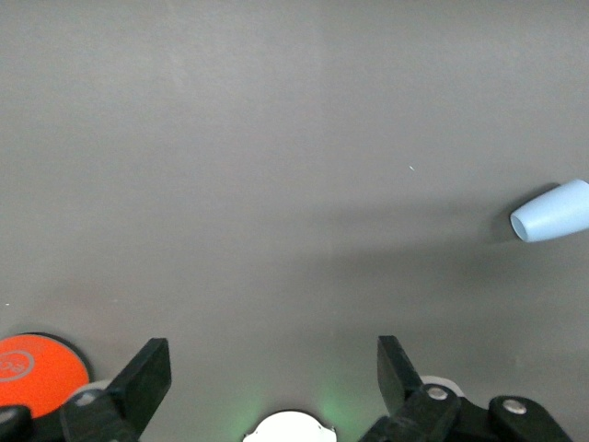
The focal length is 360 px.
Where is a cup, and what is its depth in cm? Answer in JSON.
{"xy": [553, 212], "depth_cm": 55.2}
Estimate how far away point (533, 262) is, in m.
0.627
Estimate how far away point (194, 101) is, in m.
0.530
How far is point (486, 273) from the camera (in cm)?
62.9
